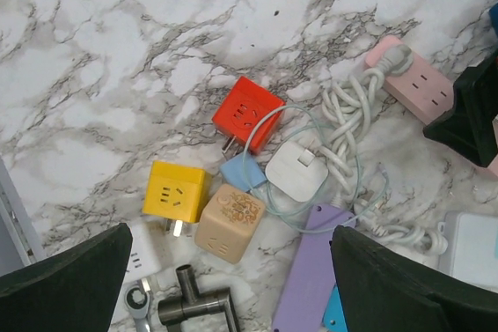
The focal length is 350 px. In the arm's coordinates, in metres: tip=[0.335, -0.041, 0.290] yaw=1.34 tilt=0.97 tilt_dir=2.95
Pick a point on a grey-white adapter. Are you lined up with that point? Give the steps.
Grey-white adapter: pixel (486, 253)
Spot straight below the gripper: (251, 228)
Offset right in the picture ~ 0.255 m
Offset up in the picture ~ -0.029 m
Picture right, in the arm's axes = (cos(yaw), sin(yaw)) = (cos(1.34), sin(1.34)) = (0.229, 0.973)
Picture up, in the arm's axes = (-sin(yaw), cos(yaw)) = (-0.973, 0.229)
Move = offset right * picture right + offset up * picture up = 0.255 * (0.229, 0.973) + (-0.029) * (-0.973, 0.229) = (0.087, 0.241) m
New position = tip + move = (0.335, -0.041) + (0.087, 0.241) = (0.422, 0.200) m
Length of the move = sqrt(0.087**2 + 0.241**2) = 0.256 m
Lined up (within 0.02 m)? 0.256 >= 0.02, so no
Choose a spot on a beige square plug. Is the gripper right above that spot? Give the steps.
Beige square plug: pixel (231, 217)
Spot straight below the gripper: (251, 228)
Offset right in the picture ~ -0.020 m
Offset up in the picture ~ 0.012 m
Picture right, in the arm's axes = (cos(yaw), sin(yaw)) = (cos(1.34), sin(1.34)) = (0.229, 0.973)
Picture up, in the arm's axes = (-sin(yaw), cos(yaw)) = (-0.973, 0.229)
Move = offset right * picture right + offset up * picture up = -0.020 * (0.229, 0.973) + 0.012 * (-0.973, 0.229) = (-0.016, -0.017) m
New position = tip + move = (0.335, -0.041) + (-0.016, -0.017) = (0.319, -0.058) m
Length of the move = sqrt((-0.016)**2 + (-0.017)**2) = 0.023 m
Lined up (within 0.02 m)? 0.023 >= 0.02, so no
